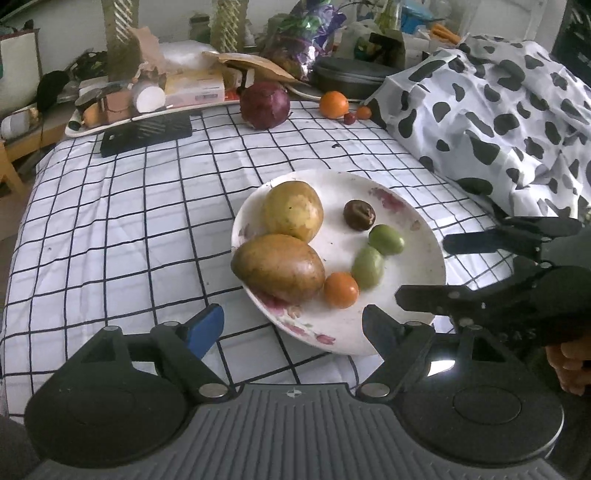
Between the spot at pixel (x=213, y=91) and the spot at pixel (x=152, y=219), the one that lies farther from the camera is the spot at pixel (x=213, y=91).
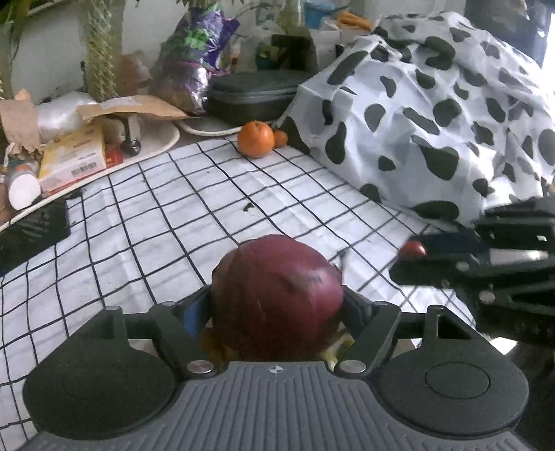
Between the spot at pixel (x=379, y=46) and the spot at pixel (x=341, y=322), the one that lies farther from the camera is the spot at pixel (x=379, y=46).
